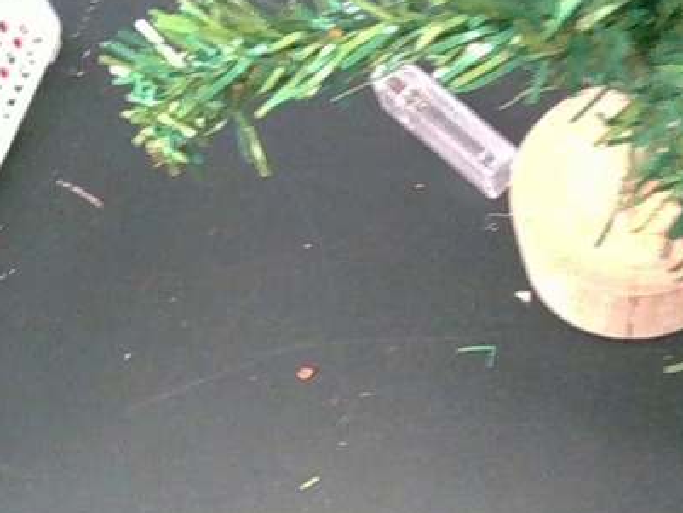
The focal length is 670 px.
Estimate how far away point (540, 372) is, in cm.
29.1
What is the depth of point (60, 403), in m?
0.358
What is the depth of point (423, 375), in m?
0.306
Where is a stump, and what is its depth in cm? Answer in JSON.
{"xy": [619, 225], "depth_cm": 24.2}
